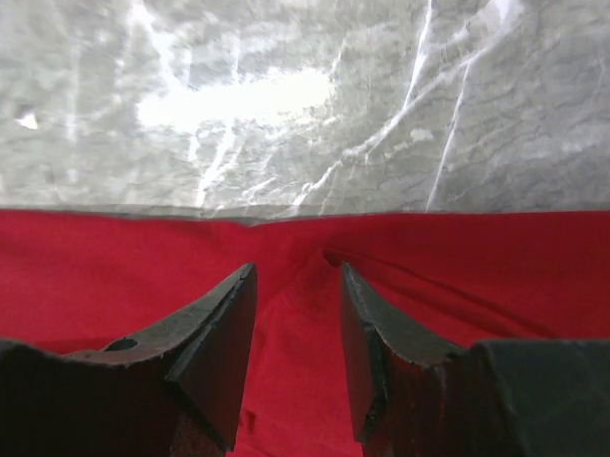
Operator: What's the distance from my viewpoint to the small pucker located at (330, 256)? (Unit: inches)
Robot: Approximately 7.2 inches.
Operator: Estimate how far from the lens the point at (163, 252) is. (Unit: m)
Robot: Approximately 0.207 metres.
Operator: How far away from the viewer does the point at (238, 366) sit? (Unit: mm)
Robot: Approximately 119 millimetres.
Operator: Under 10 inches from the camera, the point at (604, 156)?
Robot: Yes.
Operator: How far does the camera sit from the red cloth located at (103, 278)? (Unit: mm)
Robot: Approximately 224 millimetres.
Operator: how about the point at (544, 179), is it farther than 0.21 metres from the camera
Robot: No.
